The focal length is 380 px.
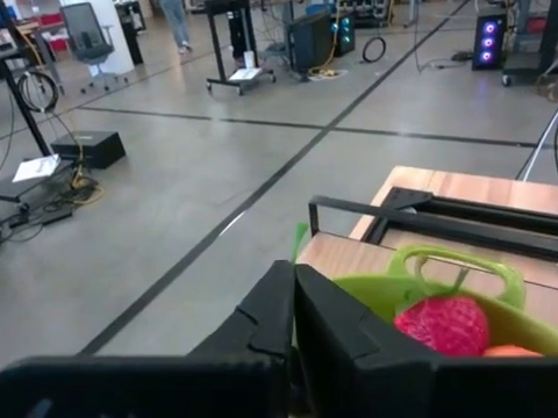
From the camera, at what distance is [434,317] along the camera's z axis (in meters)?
0.14

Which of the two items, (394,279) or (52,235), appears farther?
(52,235)

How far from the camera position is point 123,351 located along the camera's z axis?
59.56 inches

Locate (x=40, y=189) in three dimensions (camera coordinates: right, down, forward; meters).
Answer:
(-1.814, -0.146, 2.743)

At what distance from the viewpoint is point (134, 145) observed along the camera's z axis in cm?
335.6

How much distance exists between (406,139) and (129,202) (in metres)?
2.02

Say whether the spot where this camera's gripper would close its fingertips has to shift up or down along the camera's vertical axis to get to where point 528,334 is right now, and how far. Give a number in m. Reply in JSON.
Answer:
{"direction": "down", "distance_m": 0.026}

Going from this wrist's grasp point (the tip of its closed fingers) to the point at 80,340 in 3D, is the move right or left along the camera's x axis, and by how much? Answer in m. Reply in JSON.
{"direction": "left", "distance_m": 0.870}

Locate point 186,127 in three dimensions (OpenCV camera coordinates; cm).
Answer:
(-89.0, -78.6, 357.7)

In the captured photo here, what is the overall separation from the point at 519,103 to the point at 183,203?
271.9 cm

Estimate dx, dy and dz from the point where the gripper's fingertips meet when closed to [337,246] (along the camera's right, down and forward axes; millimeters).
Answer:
(44, 11, 202)

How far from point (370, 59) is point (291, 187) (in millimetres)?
2927

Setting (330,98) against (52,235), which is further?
(330,98)

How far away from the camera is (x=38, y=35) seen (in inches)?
198.63

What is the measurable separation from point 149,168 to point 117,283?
1285 millimetres

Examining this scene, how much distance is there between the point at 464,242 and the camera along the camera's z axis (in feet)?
1.65

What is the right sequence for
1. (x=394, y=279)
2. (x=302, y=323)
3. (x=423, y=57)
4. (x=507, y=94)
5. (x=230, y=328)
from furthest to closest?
(x=423, y=57) > (x=507, y=94) > (x=394, y=279) > (x=302, y=323) > (x=230, y=328)

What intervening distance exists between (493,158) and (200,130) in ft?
7.68

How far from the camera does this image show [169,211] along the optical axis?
2363 mm

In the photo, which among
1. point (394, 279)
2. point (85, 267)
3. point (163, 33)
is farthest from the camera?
point (163, 33)

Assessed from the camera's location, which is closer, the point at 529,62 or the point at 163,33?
the point at 529,62

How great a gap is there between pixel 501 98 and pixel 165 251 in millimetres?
2948

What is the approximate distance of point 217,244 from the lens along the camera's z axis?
2.03 metres

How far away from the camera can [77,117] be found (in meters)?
4.25

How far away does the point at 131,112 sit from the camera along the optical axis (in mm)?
4196

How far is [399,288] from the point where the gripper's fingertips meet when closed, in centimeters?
6.7

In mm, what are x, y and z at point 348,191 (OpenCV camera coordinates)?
(417, -109, 2326)
